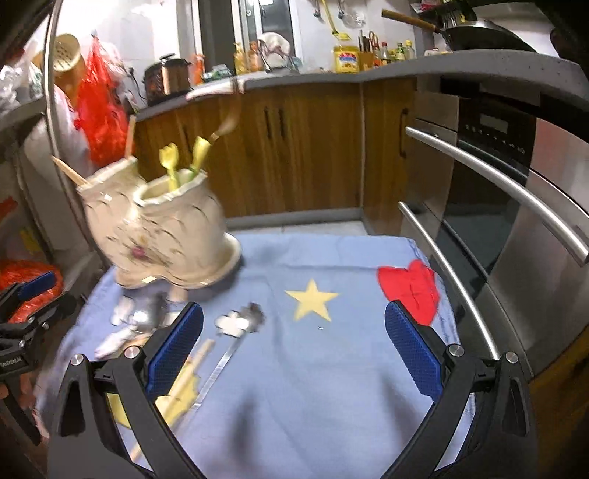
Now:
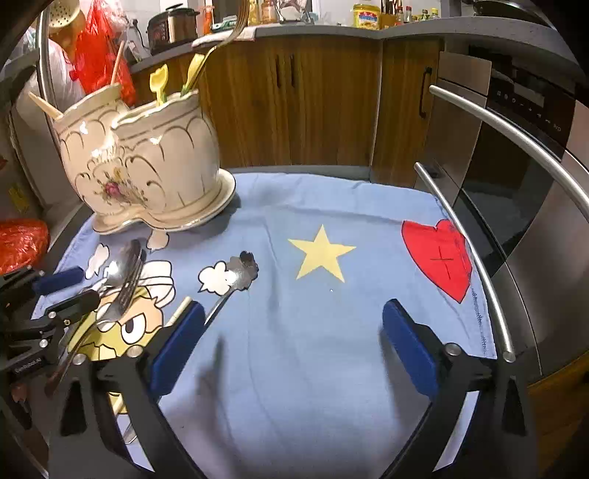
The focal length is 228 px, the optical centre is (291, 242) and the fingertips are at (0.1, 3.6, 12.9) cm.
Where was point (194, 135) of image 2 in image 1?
[208, 213]
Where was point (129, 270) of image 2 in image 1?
[157, 319]
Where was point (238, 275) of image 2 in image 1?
[248, 321]
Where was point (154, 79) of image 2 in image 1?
[165, 156]
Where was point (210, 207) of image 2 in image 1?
[221, 268]
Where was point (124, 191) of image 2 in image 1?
[148, 255]
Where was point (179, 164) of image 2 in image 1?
[197, 236]
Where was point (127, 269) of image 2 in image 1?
[155, 318]
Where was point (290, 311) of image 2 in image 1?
[291, 344]
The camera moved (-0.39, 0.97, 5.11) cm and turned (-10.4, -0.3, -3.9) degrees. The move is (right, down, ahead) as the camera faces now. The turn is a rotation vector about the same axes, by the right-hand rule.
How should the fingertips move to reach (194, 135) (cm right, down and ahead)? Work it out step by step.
Match in image 1: (208, 213)
Lens distortion: too large to triangulate
Depth ≈ 14.4 cm
Right of the camera ≈ -7.2 cm
Down from the camera ≈ -7.9 cm
From the fingertips = (right, down, depth) - fingertips = (-7.2, -7.9, 14.4) - (0.1, 3.6, 12.9) = (-7.3, -11.5, 1.5) cm
Would the fingertips close on that exact spot? no
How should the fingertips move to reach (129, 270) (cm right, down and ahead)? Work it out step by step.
Match in image 1: (157, 319)
Lens distortion: too large to triangulate
Depth ≈ 16.1 cm
Right of the camera ≈ -14.3 cm
Down from the camera ≈ 2.5 cm
From the fingertips = (right, down, depth) - fingertips = (-14.3, 2.5, 16.1) - (0.1, 3.6, 12.9) = (-14.4, -1.1, 3.2) cm
Would the fingertips close on that exact spot? no
